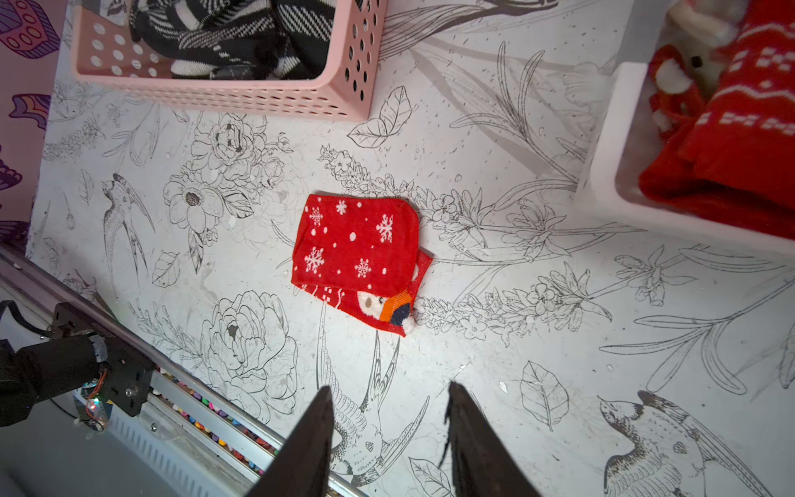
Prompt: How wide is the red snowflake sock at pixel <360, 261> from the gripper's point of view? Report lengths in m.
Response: about 0.127m

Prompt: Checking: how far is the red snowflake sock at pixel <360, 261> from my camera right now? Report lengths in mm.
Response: about 251mm

